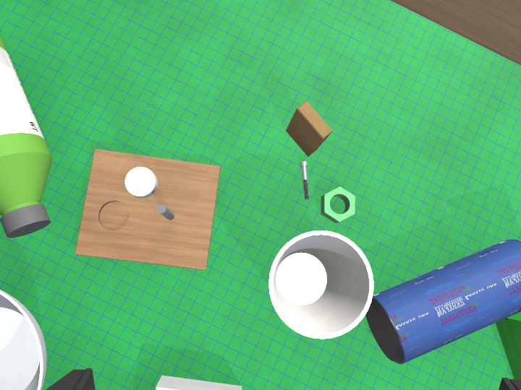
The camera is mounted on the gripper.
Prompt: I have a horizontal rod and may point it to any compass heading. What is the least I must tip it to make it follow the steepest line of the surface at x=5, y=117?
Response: approx. 42°

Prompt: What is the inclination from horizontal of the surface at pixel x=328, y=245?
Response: approx. 82°

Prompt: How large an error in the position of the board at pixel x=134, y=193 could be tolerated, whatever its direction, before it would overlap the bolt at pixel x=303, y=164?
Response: approx. 3 in

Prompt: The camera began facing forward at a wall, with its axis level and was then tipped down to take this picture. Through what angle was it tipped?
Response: approx. 80°

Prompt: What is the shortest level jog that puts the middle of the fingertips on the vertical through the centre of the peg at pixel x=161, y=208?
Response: approx. 3 in

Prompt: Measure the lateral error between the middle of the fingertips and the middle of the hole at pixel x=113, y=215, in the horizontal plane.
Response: approx. 5 in

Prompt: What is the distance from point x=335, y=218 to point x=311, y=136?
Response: approx. 3 in

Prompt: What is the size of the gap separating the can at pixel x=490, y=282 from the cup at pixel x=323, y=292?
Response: approx. 1 in

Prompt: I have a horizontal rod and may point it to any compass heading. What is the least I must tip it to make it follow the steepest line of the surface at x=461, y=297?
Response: approx. 15°

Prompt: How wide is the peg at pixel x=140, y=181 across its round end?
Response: approx. 1 in

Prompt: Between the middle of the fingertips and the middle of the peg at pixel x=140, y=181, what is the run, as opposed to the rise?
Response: approx. 5 in

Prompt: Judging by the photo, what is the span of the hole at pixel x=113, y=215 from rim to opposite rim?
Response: approx. 1 in

